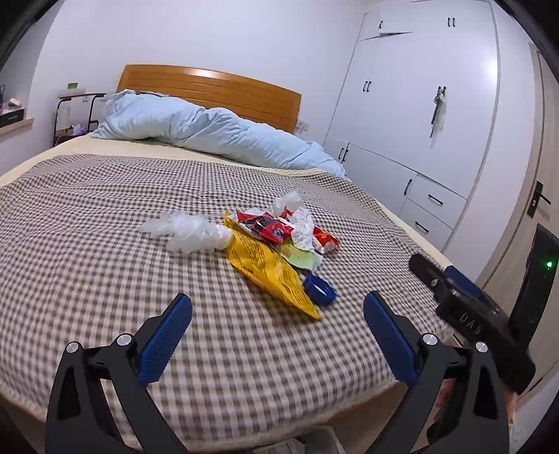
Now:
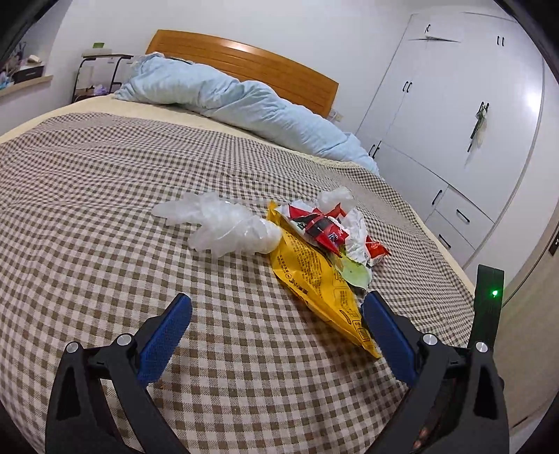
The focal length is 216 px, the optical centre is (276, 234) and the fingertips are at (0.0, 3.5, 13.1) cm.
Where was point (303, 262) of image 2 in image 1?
[250, 252]
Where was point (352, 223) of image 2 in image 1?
[299, 219]
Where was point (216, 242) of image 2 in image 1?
[183, 242]
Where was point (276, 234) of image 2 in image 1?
[227, 234]
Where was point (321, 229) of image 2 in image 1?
[264, 225]
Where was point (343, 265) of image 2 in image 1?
[291, 253]
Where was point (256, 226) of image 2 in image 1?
[209, 229]
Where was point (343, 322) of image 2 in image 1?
[285, 292]
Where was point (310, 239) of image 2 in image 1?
[255, 235]
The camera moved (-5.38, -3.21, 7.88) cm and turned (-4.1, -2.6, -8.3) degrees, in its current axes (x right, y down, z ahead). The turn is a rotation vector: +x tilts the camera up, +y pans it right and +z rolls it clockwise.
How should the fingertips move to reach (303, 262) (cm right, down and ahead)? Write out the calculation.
Same point in image 1: (250, 252)
Lens distortion: small
Corrected for the turn = (250, 252) rotated by (4.1, 2.6, 8.3) degrees = (259, 233)
Parallax in x = 259 − 303 = -44 px
Pixels from centre = 259 − 276 = -17 px
Depth = (focal length × move right − pixels from centre × move ahead) / parallax = (216 × (-5.38) − (-17) × 7.88) / (-44) = (-1162.08 − (-133.96)) / (-44) = -1028.12 / (-44) = 23.4 cm
Right of the camera = (x − centre x) × depth / focal length = (303 − 276) × 23.4 / 216 = 2.9 cm
Down from the camera = (y − centre y) × depth / focal length = (262 − 234) × 23.4 / 216 = 3.0 cm
From the fingertips = (right, down, depth) − fingertips = (2.9, 3.0, 23.4) − (0.0, 3.5, 13.1) = (2.9, -0.5, 10.3) cm
Between the fingers? no
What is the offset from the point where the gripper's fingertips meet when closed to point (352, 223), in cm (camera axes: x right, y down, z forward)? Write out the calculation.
Same point in image 1: (299, 219)
Lens distortion: too large to triangulate
Depth ≈ 33.2 cm
Right of the camera ≈ 12.3 cm
Down from the camera ≈ -1.9 cm
From the fingertips = (right, down, depth) − fingertips = (12.3, -1.9, 33.2) − (0.0, 3.5, 13.1) = (12.3, -5.4, 20.1) cm
Between the fingers? no
